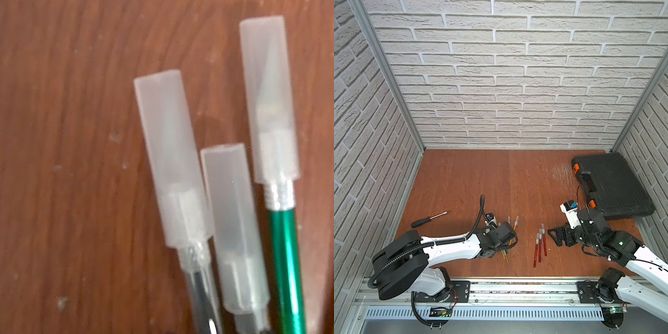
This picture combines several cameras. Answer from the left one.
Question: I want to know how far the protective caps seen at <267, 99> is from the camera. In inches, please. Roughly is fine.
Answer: 4in

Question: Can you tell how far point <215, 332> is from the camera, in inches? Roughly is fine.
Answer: 4in

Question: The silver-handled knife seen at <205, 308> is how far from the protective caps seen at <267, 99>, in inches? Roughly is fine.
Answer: 2in

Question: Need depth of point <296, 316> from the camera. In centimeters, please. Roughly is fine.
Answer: 10cm

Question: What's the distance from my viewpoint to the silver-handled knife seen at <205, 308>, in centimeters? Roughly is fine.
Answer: 10cm

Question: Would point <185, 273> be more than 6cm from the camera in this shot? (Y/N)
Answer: Y

